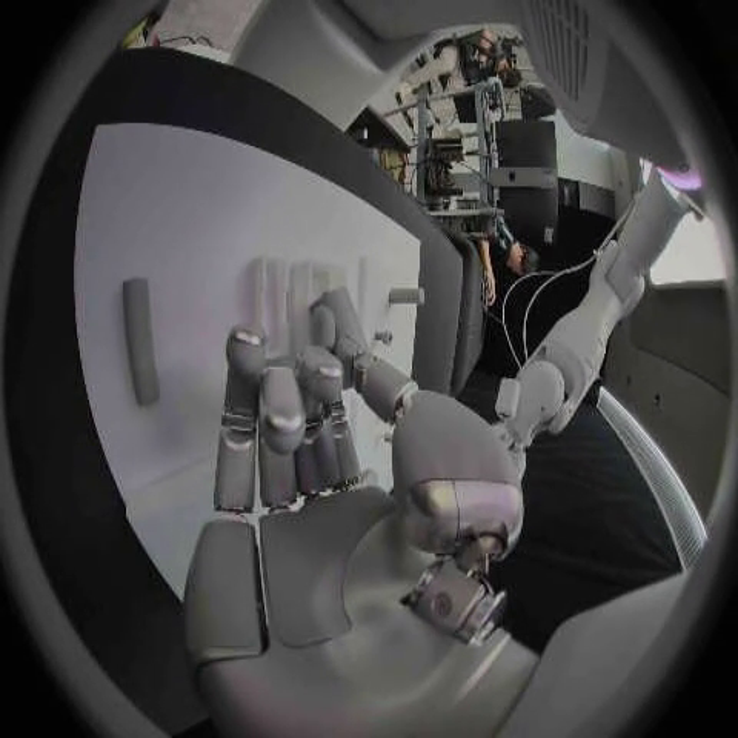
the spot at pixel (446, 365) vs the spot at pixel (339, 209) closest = The spot at pixel (339, 209).
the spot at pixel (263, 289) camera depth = 122 mm.
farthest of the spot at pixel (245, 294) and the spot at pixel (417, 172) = The spot at pixel (417, 172).
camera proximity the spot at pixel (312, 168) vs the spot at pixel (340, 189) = The spot at pixel (312, 168).
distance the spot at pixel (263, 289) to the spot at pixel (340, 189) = 108 mm.
